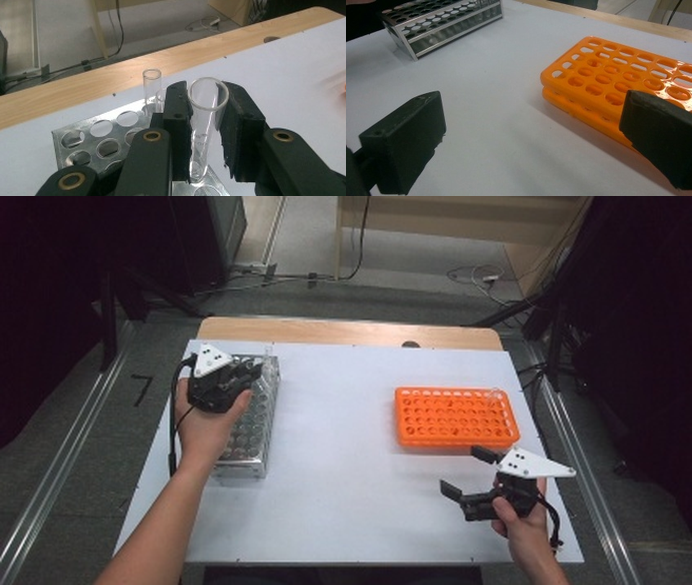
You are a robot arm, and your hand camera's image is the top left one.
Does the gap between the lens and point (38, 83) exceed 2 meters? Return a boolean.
False

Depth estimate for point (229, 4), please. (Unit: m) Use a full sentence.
Point (229, 4) sits 1.953 meters from the camera.

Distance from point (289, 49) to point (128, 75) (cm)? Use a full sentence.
A straight line from point (128, 75) to point (289, 49) would be 29.8 centimeters long.

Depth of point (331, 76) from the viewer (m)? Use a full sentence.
Point (331, 76) lies at roughly 0.356 meters from the camera.

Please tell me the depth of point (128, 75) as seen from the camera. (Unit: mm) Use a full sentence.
Along the camera's viewing axis, point (128, 75) is 402 millimeters out.

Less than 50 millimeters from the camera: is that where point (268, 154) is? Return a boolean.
False

